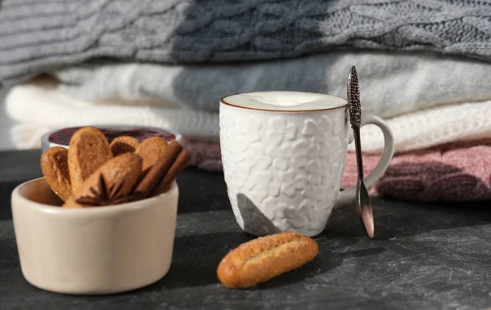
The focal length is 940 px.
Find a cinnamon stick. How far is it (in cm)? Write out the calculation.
Location: (158, 170)
Edge pixels: (138, 195), (179, 144)
Apparent size = √((179 − 138)² + (195 − 144)²) = 65 px
True size ≈ 4.1 cm
Distance from the camera = focal length × true size / apparent size = 940 × 4.1 / 65 = 59.3 cm
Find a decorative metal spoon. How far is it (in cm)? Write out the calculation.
Location: (355, 126)
Edge pixels: (352, 67), (370, 237)
Apparent size = √((370 − 352)² + (237 − 67)²) = 171 px
True size ≈ 12.2 cm
Distance from the camera = focal length × true size / apparent size = 940 × 12.2 / 171 = 67.1 cm
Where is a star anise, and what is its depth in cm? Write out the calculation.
Location: (105, 195)
Edge pixels: (75, 200), (135, 196)
Apparent size = √((135 − 75)² + (200 − 196)²) = 60 px
True size ≈ 3.6 cm
Distance from the camera = focal length × true size / apparent size = 940 × 3.6 / 60 = 56.4 cm
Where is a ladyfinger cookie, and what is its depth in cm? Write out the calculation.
Location: (265, 259)
Edge pixels: (217, 275), (315, 242)
Apparent size = √((315 − 217)² + (275 − 242)²) = 103 px
True size ≈ 6.4 cm
Distance from the camera = focal length × true size / apparent size = 940 × 6.4 / 103 = 58.4 cm
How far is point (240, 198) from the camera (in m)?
0.674
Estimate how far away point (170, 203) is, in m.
0.587
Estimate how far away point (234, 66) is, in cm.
83.5
